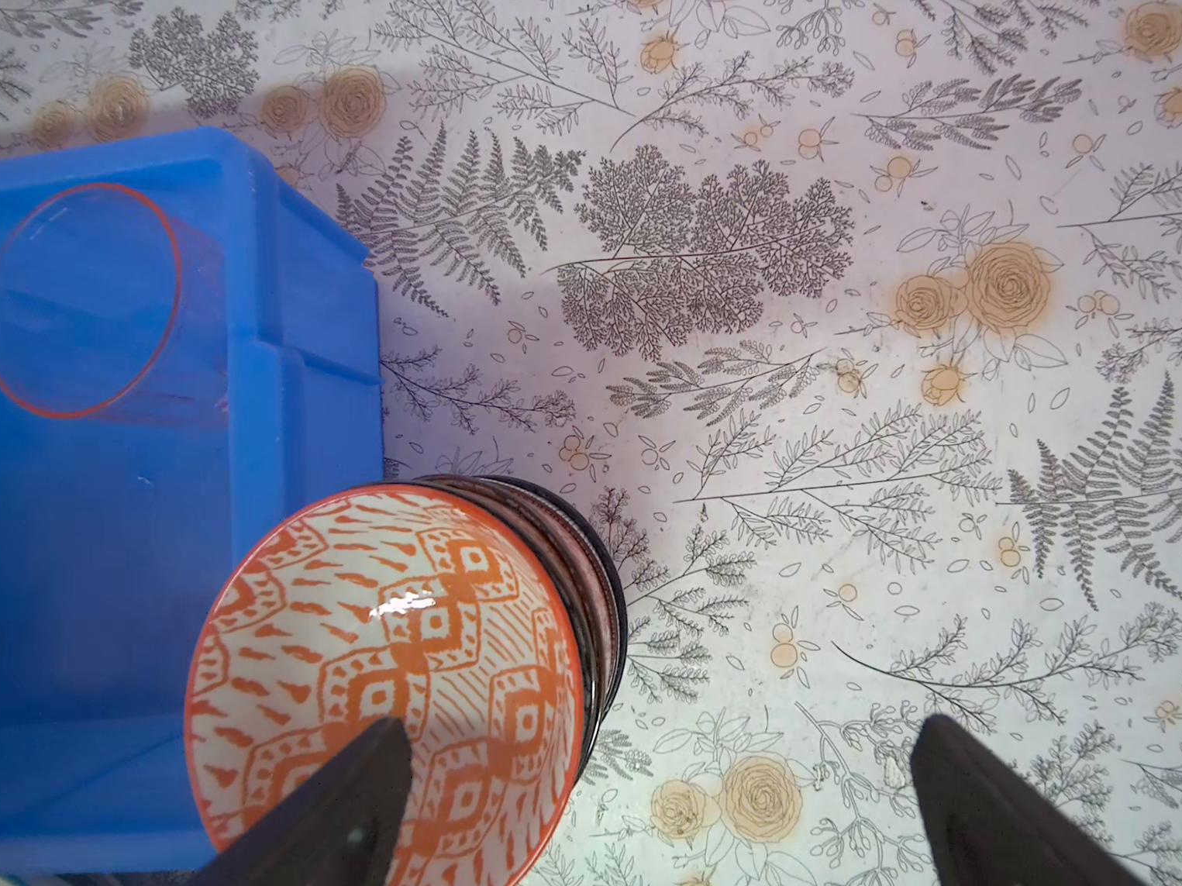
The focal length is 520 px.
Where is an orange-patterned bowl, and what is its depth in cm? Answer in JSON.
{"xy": [394, 608], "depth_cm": 19.5}
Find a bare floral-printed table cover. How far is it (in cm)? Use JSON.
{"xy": [822, 275], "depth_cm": 26.9}
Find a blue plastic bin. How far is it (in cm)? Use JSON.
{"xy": [94, 524], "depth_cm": 28.7}
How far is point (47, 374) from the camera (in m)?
0.295
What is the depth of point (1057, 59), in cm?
26.6
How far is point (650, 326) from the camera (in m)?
0.275
